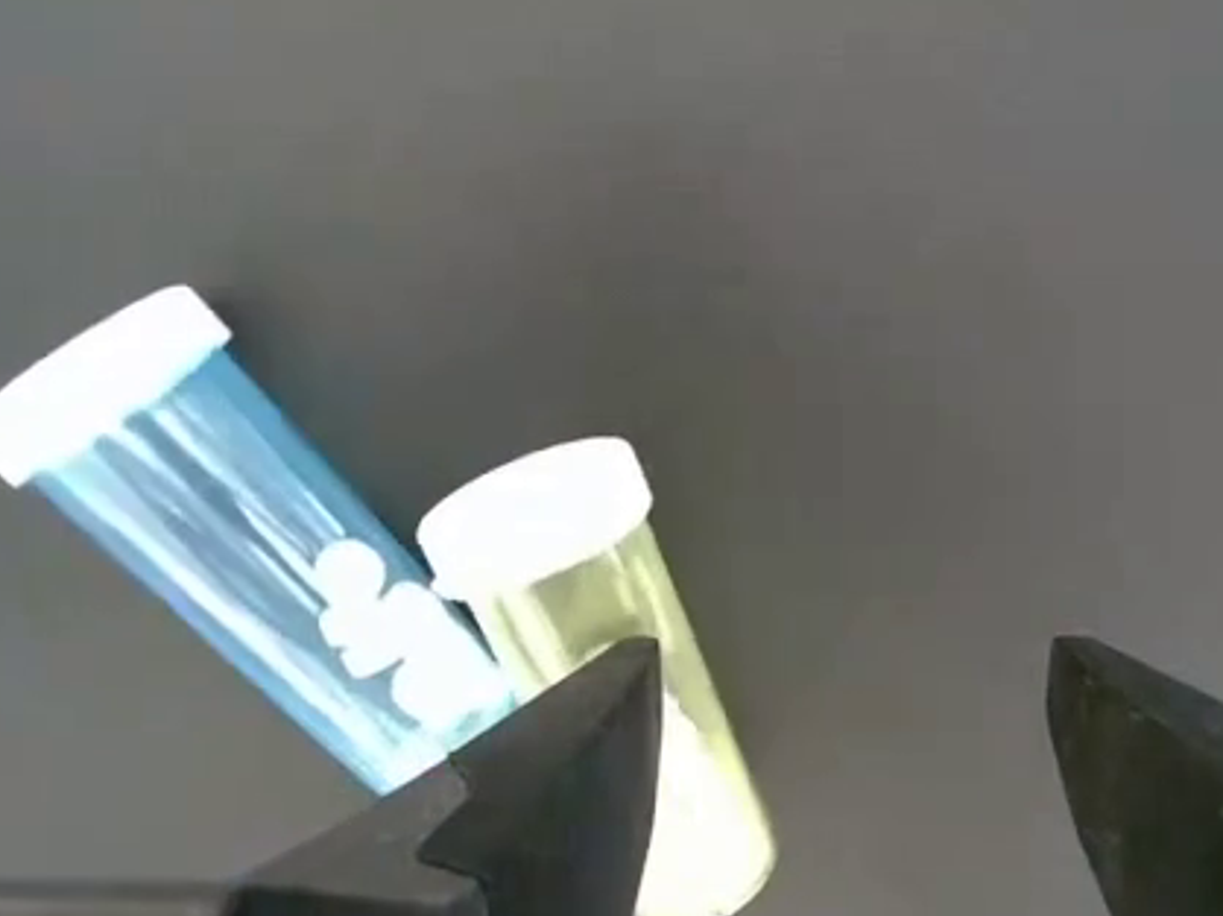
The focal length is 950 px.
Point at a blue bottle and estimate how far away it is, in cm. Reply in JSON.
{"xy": [136, 425], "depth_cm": 10.6}
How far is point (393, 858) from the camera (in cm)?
5.9
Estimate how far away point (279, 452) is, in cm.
11.7
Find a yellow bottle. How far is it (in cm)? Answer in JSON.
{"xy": [536, 539], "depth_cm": 11.4}
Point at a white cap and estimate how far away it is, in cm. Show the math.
Location: (121, 364)
Opposite edges: (67, 341), (121, 421)
Size in the image = sqrt((121 - 67)^2 + (421 - 341)^2) = 97 px
Real size: about 1.0 cm
Depth = focal length * real size / size in the image = 950 * 1.0 / 97 = 9.8 cm
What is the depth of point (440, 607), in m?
0.123
